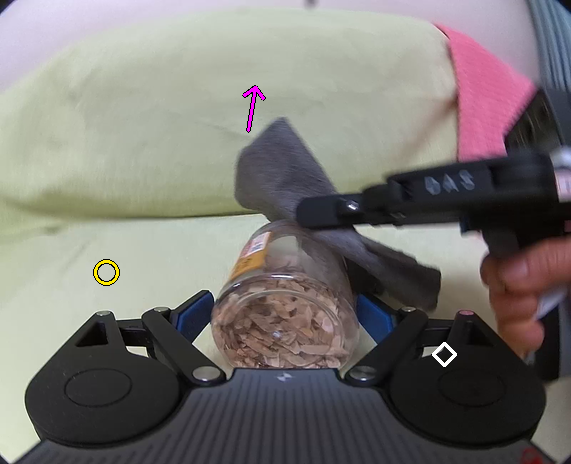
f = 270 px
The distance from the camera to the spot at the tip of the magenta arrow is 339mm.
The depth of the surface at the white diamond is 65mm.
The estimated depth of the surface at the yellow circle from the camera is 288mm.
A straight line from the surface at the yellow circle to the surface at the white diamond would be 361mm long.
